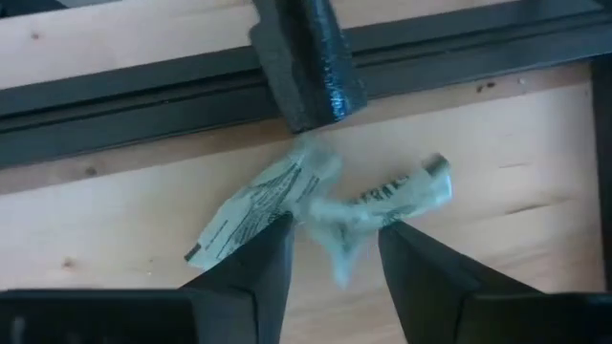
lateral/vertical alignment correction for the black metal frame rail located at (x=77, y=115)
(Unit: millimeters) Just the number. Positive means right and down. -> (-77, -40)
